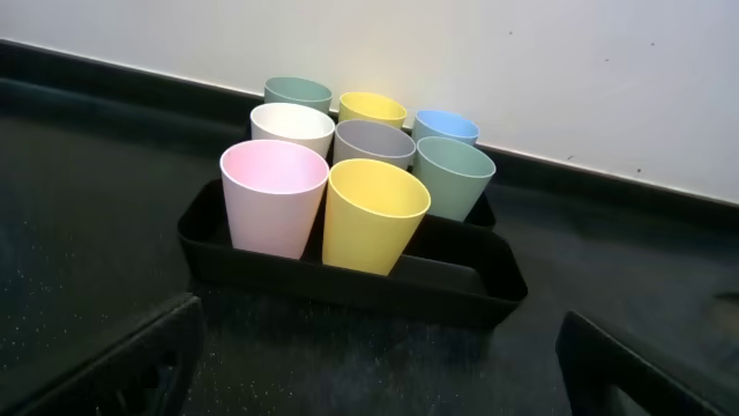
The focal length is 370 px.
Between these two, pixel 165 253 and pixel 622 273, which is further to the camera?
pixel 622 273

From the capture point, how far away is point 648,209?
579mm

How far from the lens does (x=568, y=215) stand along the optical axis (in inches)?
20.49

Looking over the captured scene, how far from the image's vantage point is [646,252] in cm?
47.8

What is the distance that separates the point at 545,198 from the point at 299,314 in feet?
1.415

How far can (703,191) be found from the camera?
586 mm

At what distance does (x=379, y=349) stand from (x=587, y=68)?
472 mm

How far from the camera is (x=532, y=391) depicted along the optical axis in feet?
0.879

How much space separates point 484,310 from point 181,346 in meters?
0.250

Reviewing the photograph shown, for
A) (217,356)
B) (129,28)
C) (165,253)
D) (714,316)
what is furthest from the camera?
(129,28)

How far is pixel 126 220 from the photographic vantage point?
0.324m

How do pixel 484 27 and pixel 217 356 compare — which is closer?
pixel 217 356

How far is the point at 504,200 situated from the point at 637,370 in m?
0.470

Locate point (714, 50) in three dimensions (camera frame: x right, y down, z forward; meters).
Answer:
(0.452, -0.204, 0.478)

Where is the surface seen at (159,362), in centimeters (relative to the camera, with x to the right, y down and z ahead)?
(-4.4, 3.3, 8.0)

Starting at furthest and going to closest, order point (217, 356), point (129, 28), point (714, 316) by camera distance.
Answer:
point (129, 28)
point (714, 316)
point (217, 356)

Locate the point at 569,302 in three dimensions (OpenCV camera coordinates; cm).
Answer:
(20.0, 9.0, 35.9)

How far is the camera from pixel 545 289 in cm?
36.8

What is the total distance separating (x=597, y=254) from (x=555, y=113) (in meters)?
0.212

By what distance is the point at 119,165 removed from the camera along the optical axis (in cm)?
39.0

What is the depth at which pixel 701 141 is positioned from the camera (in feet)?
1.782

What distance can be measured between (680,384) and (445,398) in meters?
0.213
